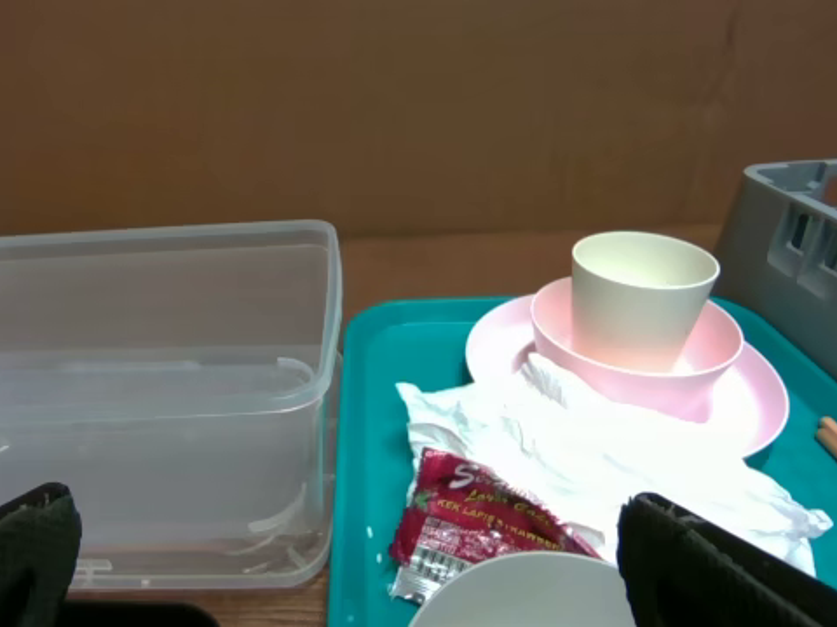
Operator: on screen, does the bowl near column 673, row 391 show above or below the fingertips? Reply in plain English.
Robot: In the image, the bowl near column 673, row 391 is above the fingertips.
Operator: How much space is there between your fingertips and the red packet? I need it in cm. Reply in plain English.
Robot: My estimate: 17.5 cm.
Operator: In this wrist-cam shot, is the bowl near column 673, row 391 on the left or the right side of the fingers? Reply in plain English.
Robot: It's right for the bowl near column 673, row 391.
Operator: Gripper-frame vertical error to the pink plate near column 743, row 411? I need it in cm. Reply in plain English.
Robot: Shift 12.1 cm down.
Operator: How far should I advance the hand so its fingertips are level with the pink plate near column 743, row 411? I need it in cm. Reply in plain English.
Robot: About 19.7 cm.
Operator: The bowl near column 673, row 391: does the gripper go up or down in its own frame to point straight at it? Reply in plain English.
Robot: It's down.
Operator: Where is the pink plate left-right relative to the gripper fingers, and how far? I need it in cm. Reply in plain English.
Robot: My estimate is 22.6 cm to the right.
